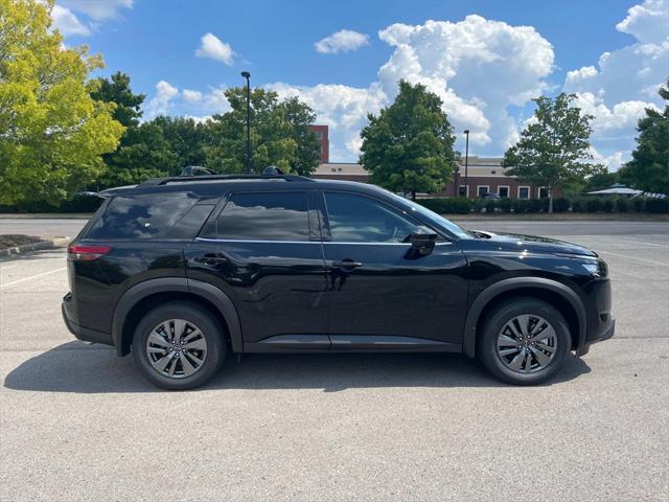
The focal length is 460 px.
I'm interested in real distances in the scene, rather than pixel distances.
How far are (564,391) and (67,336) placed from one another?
538cm

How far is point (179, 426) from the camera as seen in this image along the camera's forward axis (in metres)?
3.33

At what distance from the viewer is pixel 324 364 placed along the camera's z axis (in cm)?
450

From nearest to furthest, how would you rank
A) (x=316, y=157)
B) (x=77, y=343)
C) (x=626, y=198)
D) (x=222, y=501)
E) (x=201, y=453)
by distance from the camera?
(x=222, y=501)
(x=201, y=453)
(x=77, y=343)
(x=626, y=198)
(x=316, y=157)

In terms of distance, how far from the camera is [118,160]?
113ft

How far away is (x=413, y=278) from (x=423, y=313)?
0.31m

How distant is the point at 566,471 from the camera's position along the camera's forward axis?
274cm

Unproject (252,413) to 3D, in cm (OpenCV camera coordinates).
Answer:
(-63, 125, 350)

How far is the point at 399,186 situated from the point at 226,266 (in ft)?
100

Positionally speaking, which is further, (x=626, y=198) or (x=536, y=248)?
(x=626, y=198)

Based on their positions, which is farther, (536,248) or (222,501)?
(536,248)

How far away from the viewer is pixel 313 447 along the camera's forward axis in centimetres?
303

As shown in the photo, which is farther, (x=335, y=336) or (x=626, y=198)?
(x=626, y=198)

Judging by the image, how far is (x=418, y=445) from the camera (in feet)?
9.98

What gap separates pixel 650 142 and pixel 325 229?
1436 inches

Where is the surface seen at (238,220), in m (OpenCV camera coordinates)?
(-0.84, -0.27, 3.99)

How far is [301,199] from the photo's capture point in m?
4.04

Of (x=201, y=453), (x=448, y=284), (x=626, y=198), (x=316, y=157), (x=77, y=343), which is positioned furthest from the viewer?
(x=316, y=157)

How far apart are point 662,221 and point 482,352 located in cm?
3449

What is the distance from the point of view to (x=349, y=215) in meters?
4.00

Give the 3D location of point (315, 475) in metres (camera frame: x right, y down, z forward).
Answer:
(-0.12, 1.34, 2.72)

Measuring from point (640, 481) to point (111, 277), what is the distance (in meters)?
4.03

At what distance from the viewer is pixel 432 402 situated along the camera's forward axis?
12.0ft
